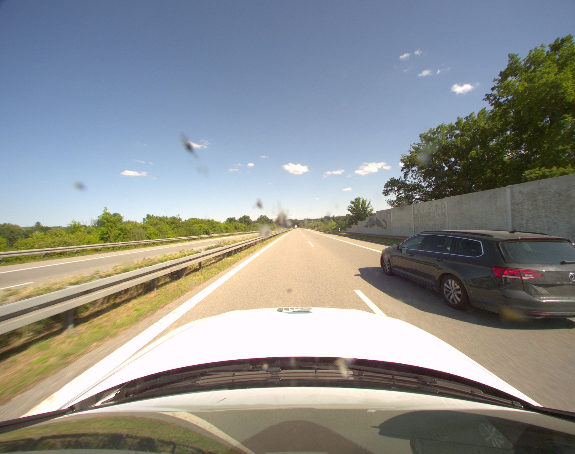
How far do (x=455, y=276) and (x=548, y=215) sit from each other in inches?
353

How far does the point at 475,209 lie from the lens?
12051mm

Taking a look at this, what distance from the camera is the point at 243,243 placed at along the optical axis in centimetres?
1351

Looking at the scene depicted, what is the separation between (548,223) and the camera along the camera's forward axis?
8673 millimetres

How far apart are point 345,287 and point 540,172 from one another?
26237 mm

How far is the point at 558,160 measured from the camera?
1958cm

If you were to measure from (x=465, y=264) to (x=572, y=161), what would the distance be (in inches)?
1111

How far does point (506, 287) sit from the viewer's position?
2.94 metres

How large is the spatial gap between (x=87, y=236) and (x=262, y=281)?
25.6 meters

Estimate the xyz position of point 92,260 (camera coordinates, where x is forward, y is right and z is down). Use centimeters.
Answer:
(1355, -1253, 214)

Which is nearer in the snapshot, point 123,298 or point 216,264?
point 123,298

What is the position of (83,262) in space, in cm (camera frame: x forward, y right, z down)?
(1244, -1201, 212)

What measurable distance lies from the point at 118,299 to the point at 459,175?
157 ft

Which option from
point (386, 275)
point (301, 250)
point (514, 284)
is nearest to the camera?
point (514, 284)

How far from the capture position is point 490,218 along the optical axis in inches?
438

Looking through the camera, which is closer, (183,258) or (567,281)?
(567,281)

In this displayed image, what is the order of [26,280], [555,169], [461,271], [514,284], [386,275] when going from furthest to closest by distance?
[555,169]
[26,280]
[386,275]
[461,271]
[514,284]

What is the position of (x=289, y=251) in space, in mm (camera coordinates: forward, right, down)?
(13886, -125, 1609)

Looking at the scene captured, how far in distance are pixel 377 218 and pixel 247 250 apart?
1795cm

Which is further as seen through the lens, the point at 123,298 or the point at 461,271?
the point at 123,298

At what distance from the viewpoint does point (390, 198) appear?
143 ft

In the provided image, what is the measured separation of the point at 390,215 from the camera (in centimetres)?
2249

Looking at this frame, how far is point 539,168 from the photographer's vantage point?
20.3 m
